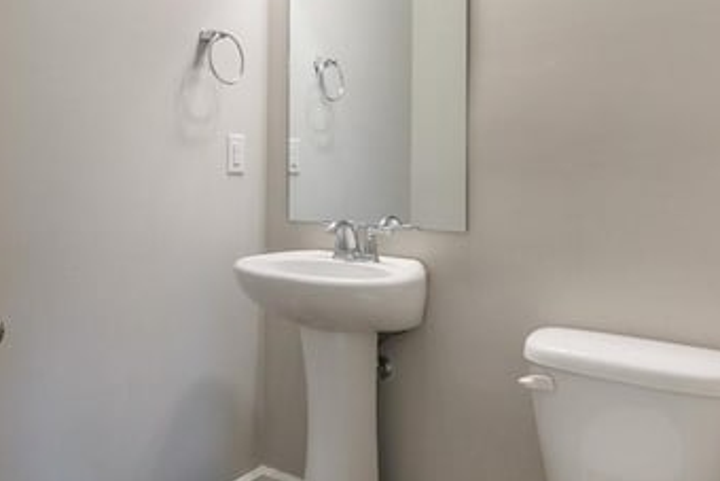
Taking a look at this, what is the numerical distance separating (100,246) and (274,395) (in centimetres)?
87

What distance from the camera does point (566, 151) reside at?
60.9 inches

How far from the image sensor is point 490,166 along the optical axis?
5.39 ft

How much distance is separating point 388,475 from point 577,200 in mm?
959

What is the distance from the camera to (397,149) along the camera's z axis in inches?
70.8

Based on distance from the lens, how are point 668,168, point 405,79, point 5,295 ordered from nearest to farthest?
point 5,295, point 668,168, point 405,79

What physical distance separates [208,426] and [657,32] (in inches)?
63.2

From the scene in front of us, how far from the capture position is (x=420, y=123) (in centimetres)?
175

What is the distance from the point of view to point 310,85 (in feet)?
6.27

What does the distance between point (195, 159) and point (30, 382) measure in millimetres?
746

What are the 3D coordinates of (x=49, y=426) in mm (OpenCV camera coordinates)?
(-735, 438, 1360)

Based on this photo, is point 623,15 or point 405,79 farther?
point 405,79

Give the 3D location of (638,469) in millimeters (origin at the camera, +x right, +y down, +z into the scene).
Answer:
(529, 437, 1329)

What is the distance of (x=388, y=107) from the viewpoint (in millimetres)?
1807

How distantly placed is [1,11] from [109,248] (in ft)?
2.05

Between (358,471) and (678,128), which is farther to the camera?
(358,471)

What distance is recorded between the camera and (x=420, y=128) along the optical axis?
1.75 m

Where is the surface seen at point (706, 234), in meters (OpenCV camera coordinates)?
(0.73, -0.03, 1.43)

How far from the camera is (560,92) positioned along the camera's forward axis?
1538 millimetres

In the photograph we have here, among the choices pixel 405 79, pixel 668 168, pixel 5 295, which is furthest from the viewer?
pixel 405 79

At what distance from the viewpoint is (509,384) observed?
1669mm

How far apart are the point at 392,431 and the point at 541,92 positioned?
1041 millimetres

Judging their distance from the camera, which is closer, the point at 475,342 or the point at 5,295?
the point at 5,295
